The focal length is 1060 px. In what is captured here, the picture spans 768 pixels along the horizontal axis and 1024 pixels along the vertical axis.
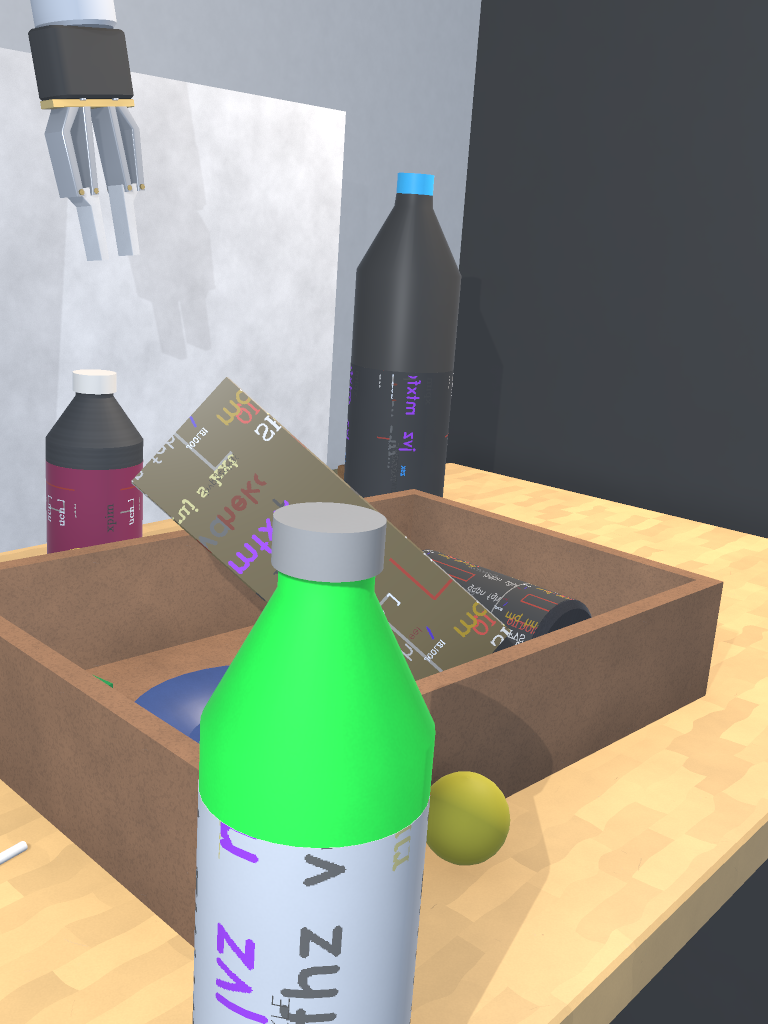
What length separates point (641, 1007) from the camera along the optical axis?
121.8 centimetres

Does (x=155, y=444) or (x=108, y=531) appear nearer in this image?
(x=108, y=531)

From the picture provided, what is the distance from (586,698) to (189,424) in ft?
0.818

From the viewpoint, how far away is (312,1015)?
282mm

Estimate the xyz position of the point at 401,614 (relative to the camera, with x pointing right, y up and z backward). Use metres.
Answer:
(0.009, -0.051, -0.527)

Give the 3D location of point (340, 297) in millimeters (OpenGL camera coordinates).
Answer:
(-193, 951, -4710)

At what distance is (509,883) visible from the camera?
45.7 cm

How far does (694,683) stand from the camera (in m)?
0.647

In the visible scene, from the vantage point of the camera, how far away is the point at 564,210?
1124 mm

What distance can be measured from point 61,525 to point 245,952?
515 mm

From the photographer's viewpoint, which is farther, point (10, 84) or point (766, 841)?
point (10, 84)

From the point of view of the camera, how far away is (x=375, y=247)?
2.838 feet

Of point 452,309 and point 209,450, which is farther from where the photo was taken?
point 452,309

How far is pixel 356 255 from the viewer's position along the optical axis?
4.736 metres

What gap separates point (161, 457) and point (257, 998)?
294 mm

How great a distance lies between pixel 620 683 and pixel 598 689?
22mm

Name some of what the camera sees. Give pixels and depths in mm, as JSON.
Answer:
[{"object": "ball", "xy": [466, 818], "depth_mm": 449}]

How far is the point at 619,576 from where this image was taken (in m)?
0.682
